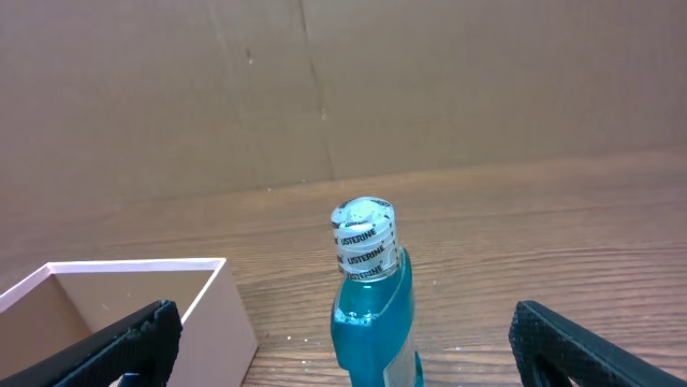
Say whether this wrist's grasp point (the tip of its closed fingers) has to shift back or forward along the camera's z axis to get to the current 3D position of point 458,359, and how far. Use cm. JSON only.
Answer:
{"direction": "forward", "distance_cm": 18.8}

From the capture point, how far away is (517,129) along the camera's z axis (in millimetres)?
566

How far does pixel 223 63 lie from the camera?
56.7cm

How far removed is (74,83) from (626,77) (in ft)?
2.955

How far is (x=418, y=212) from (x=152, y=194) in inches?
20.86

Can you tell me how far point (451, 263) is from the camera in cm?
38.9

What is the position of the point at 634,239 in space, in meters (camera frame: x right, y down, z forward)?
(0.319, 0.051, 0.374)

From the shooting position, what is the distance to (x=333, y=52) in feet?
1.781

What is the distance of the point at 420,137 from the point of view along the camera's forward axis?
23.20 inches

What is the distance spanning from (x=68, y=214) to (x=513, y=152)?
869 millimetres

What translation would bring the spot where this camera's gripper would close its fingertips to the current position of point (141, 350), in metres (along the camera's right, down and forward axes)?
(-0.045, 0.001, -0.016)

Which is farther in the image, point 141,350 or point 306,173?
point 306,173

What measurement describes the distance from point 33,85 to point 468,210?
769 mm

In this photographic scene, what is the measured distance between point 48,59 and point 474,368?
0.778 m

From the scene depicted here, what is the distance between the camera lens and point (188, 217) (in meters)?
0.606

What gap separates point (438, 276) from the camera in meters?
0.375

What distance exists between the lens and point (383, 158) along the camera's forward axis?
61.5cm

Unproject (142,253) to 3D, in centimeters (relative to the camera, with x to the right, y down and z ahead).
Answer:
(-29.8, 9.2, 52.0)

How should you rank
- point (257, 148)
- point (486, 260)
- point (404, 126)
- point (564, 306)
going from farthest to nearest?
point (257, 148) → point (404, 126) → point (486, 260) → point (564, 306)

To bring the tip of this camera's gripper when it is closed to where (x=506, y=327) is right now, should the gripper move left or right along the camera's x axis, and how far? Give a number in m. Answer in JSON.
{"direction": "right", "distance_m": 0.145}

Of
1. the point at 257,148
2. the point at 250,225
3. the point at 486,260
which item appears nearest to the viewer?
the point at 486,260

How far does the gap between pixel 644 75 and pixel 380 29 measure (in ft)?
1.301

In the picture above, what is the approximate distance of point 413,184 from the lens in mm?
580

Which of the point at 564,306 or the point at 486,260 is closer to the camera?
the point at 564,306

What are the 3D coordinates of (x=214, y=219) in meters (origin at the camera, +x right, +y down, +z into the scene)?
(-0.211, 0.046, 0.581)

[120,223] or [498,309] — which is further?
[120,223]

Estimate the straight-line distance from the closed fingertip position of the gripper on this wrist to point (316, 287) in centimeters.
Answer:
30.5
